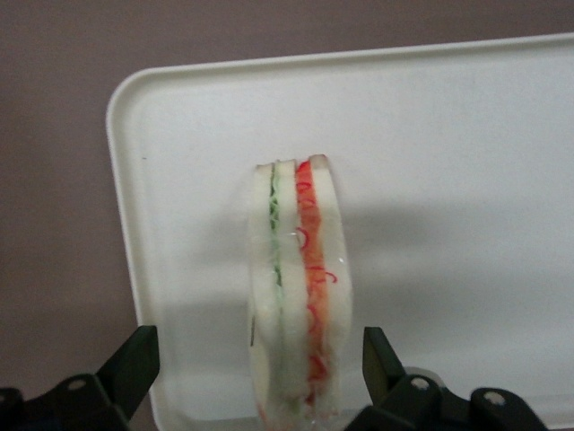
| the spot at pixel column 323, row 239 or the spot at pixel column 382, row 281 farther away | the spot at pixel column 382, row 281 |
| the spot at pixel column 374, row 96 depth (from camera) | 22.2 centimeters |
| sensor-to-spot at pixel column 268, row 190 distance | 21.0 centimeters |
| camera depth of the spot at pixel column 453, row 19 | 21.5 centimeters |
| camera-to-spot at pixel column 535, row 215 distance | 23.4 centimeters |
